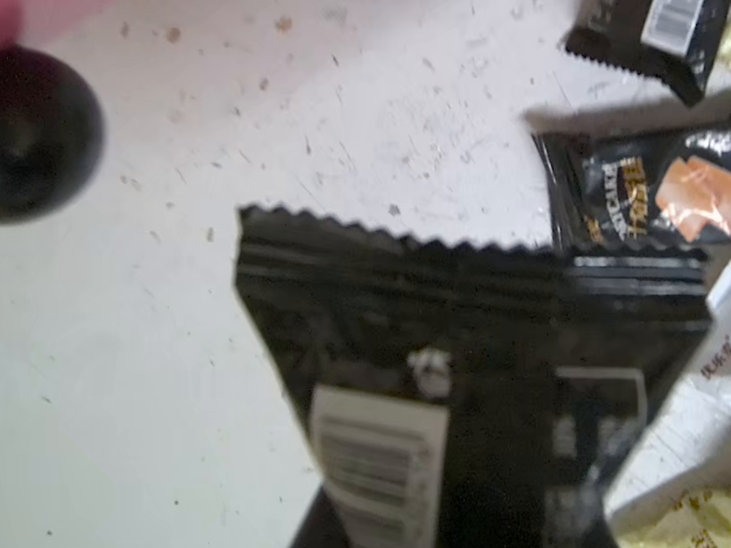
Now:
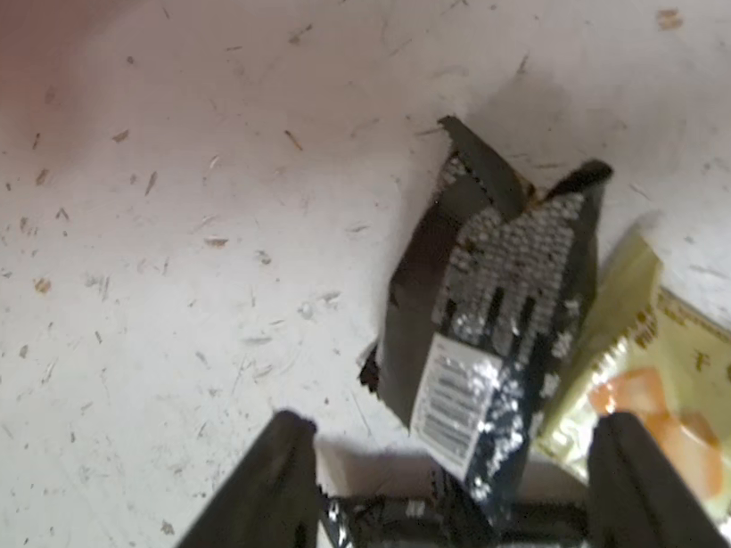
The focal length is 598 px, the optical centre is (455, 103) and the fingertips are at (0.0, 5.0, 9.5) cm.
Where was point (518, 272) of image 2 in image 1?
out of view
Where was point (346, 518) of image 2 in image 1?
[564, 143]
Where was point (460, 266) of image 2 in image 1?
out of view
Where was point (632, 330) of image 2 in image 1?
out of view
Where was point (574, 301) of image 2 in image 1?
out of view
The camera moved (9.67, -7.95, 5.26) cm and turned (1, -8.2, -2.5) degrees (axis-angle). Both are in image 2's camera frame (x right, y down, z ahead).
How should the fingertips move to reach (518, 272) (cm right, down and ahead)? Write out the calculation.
In image 1: out of view, so can't triangulate
Depth ≈ 11.7 cm
Right of the camera ≈ 1.2 cm
Down from the camera ≈ 3.1 cm
From the fingertips = (right, down, depth) - fingertips = (1.2, 3.1, 11.7) - (0.0, 5.0, 9.5) = (1.2, -1.9, 2.2) cm
Would the fingertips close on that exact spot? no
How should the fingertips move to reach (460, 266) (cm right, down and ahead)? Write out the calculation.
In image 1: out of view, so can't triangulate
Depth ≈ 11.8 cm
Right of the camera ≈ 0.1 cm
Down from the camera ≈ 3.0 cm
From the fingertips = (right, down, depth) - fingertips = (0.1, 3.0, 11.8) - (0.0, 5.0, 9.5) = (0.1, -2.0, 2.3) cm
Would the fingertips close on that exact spot? no
